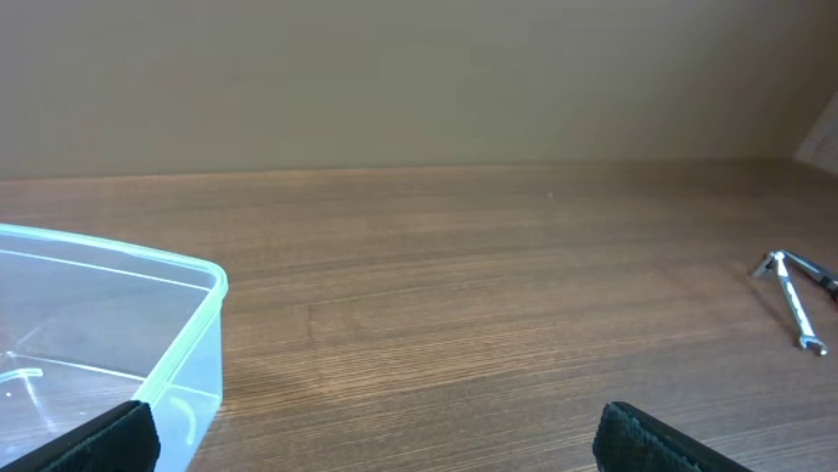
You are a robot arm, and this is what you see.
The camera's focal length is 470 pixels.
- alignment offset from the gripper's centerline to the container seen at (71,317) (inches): left by 7.6 / down by 3.5
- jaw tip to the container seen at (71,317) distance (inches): 10.8
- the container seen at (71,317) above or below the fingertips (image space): above
